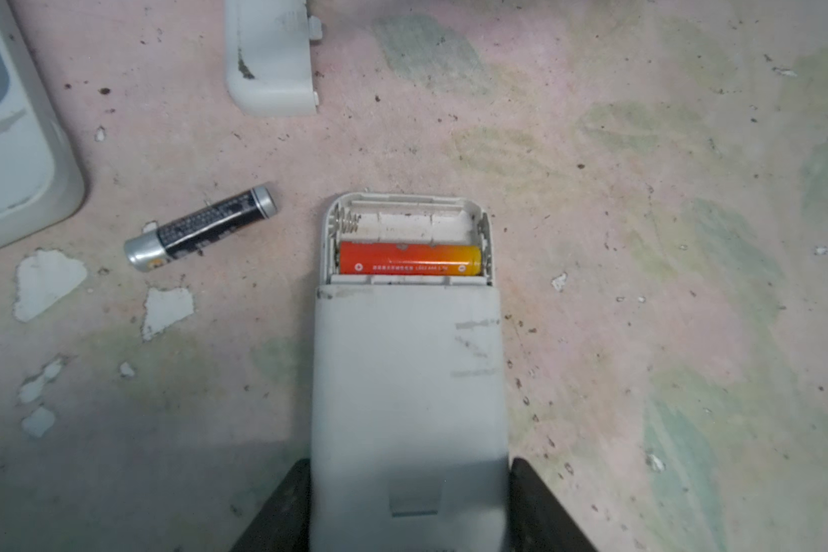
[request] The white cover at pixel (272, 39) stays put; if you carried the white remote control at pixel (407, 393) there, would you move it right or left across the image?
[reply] left
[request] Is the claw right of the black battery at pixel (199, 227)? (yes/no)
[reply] yes
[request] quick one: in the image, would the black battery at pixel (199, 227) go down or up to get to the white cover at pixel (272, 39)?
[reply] up
